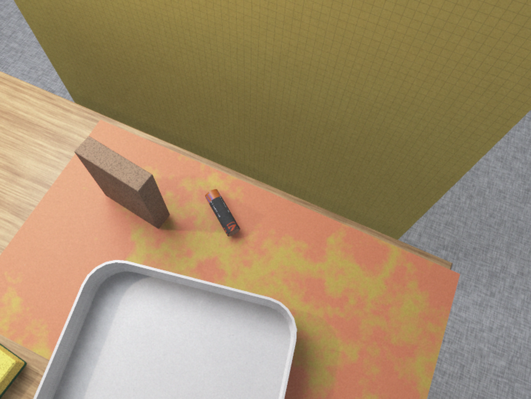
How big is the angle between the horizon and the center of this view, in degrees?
66
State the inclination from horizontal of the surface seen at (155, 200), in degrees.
90
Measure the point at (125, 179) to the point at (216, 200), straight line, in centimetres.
14.9
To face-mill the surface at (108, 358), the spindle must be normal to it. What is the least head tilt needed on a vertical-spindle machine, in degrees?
0
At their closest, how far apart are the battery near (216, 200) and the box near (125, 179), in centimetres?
5.7
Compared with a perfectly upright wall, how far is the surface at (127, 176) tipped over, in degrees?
90
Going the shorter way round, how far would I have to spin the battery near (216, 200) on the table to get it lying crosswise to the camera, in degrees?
60
